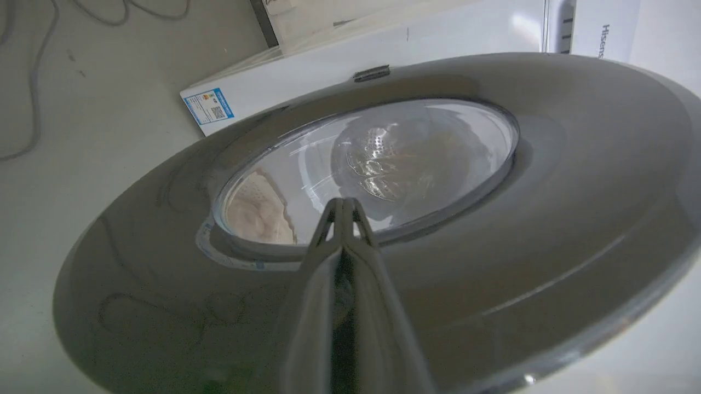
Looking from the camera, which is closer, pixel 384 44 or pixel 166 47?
pixel 384 44

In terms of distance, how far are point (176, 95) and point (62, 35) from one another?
0.215 meters

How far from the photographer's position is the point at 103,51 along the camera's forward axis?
0.474 meters

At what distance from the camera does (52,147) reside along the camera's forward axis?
1.321 ft

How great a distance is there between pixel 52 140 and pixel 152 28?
1.046ft

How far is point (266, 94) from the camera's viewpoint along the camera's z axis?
56.7 cm

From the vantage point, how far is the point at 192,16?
653mm

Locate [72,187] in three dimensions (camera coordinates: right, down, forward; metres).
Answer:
(-0.460, -0.004, 0.425)

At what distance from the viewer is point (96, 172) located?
0.459m

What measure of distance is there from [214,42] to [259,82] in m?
0.290

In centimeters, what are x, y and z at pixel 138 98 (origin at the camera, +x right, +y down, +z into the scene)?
(-42.8, -18.6, 53.2)

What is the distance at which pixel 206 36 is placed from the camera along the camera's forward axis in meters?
0.691

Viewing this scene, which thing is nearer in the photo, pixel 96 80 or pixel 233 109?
pixel 96 80

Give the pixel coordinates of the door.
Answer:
(493, 247)

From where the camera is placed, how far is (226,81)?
58.6 cm

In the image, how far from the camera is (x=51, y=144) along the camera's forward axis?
40.2cm

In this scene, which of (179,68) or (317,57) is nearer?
(317,57)

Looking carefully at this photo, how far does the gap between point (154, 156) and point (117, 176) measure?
0.277 ft
